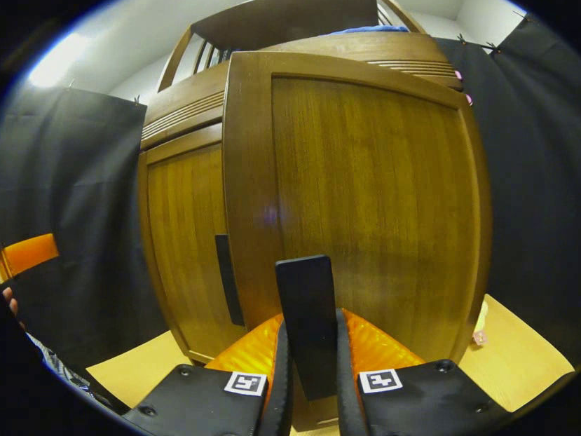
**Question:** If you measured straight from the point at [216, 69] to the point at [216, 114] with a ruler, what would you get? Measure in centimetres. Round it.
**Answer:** 13 centimetres

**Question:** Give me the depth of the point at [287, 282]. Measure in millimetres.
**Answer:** I'd estimate 115 millimetres.

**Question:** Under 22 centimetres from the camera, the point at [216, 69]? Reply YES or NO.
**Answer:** NO

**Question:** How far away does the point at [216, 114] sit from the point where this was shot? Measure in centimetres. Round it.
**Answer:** That's 29 centimetres.

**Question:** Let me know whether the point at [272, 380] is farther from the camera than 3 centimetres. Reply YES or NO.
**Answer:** YES

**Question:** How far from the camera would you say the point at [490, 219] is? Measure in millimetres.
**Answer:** 187 millimetres, roughly.

